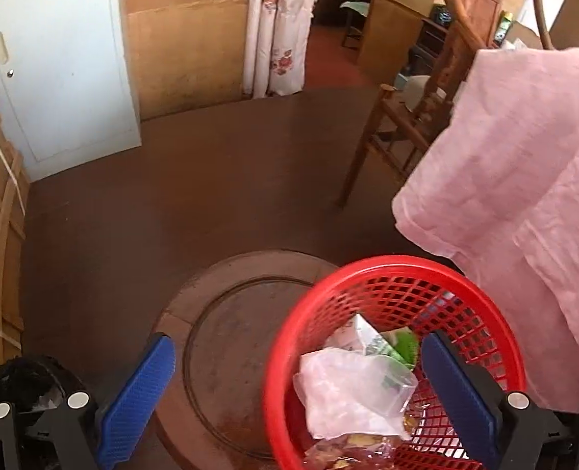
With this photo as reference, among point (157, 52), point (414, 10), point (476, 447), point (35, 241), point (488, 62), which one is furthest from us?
point (414, 10)

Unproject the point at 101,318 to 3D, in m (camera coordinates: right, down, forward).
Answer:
(-0.502, 0.217, 0.705)

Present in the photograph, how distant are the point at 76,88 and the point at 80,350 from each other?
80.0 centimetres

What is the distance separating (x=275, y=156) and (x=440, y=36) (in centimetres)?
125.3

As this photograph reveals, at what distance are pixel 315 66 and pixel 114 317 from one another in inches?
72.39

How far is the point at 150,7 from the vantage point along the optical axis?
92.9cm

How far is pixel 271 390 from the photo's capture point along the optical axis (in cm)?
16.4

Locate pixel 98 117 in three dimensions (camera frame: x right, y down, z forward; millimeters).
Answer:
(-671, -417, 899)

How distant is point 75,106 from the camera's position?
81.4 cm

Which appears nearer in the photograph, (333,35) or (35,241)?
(35,241)

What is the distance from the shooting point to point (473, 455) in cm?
5.8

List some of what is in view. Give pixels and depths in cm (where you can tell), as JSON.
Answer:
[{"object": "red mesh basket", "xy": [400, 288]}, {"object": "green-and-white wrapper", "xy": [379, 344], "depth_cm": 26.6}, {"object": "crumpled clear plastic bag", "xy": [349, 389]}]

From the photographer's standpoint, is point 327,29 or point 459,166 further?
point 327,29

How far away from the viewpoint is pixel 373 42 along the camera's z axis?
1.851 metres

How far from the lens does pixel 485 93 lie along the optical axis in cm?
22.0

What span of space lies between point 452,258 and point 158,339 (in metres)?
0.322

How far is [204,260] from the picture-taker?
2.827 feet

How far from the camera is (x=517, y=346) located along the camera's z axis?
0.641 feet
